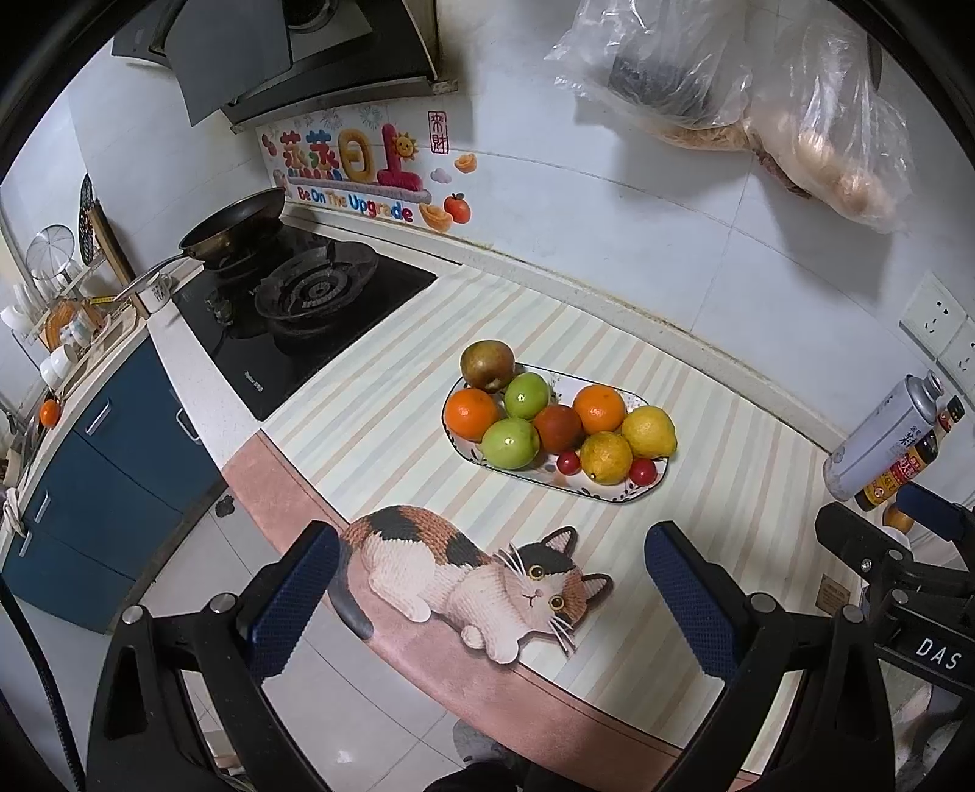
Comparing the black gas stove and the brown fruit at 560,427, the smaller distance from the camera belongs to the brown fruit.
The physical width of the brown fruit at 560,427 comes out to 5.0 cm.
From the viewpoint of this photo, the oval floral plate is 42.1 cm away.
In this image, the depth of the frying pan is roughly 61.2 cm.
